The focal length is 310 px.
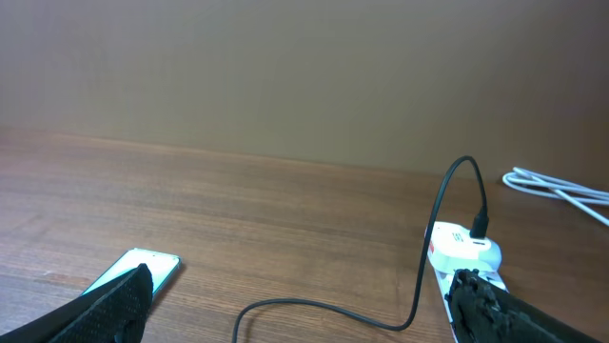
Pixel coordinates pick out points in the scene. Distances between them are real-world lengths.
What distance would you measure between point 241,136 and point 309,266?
1.204ft

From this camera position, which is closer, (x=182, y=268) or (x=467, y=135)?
(x=182, y=268)

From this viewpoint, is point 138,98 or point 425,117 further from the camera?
point 138,98

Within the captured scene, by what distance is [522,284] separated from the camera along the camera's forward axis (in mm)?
361

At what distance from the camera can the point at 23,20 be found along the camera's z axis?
24.01 inches

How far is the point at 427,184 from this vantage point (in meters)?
0.587

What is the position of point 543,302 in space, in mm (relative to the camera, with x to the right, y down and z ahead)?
(268, 146, 338)

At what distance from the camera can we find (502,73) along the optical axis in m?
0.536

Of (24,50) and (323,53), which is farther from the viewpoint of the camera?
(24,50)

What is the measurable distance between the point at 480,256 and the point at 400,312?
10.1 centimetres

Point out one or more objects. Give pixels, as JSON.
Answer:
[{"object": "cable", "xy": [332, 307]}]

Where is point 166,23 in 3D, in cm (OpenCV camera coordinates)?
(-25.4, -27.6, 57.5)

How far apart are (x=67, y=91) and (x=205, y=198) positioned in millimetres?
451

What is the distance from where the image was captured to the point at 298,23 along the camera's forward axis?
545 mm

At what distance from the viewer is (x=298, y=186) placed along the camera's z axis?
1.801 feet

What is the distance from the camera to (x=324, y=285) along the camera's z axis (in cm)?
34.4

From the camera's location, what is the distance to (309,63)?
22.51 inches

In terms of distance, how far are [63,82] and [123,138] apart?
16.4 cm
